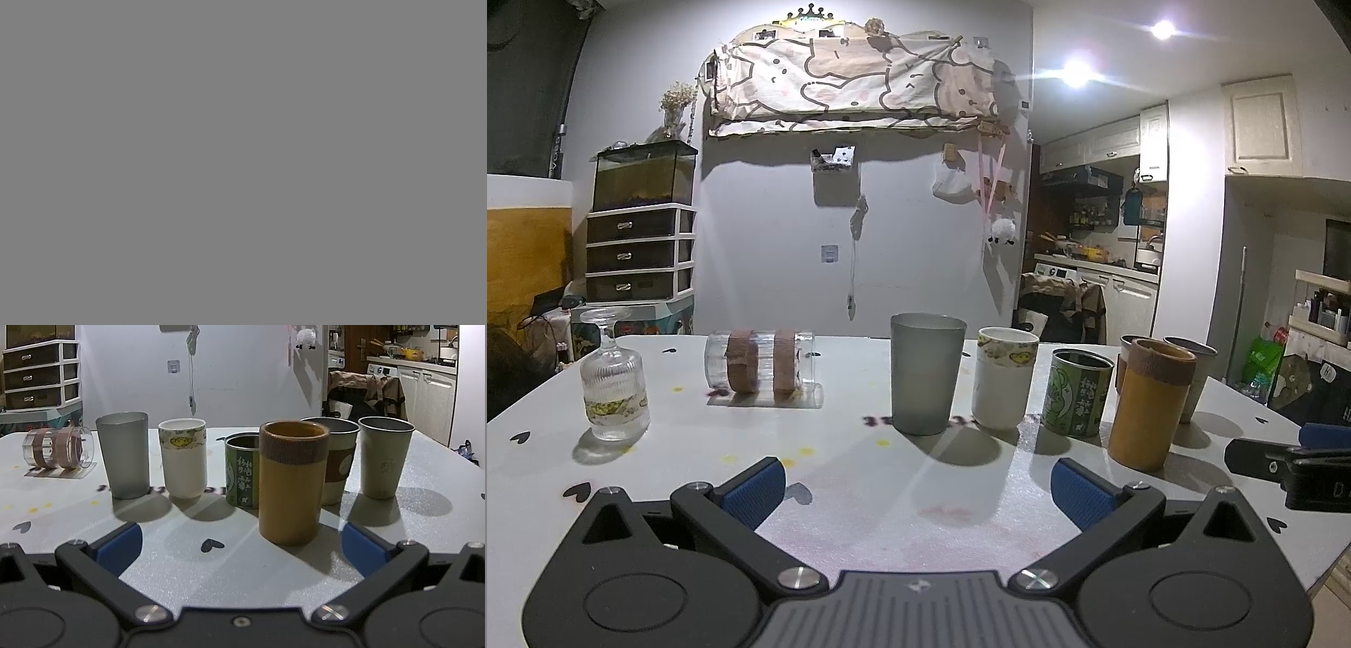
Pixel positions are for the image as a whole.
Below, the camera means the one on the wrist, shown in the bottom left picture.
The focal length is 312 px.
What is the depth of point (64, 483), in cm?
45.4
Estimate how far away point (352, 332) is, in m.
3.174
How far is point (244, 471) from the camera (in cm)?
38.0
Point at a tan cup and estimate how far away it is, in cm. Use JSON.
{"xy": [292, 482], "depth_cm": 29.1}
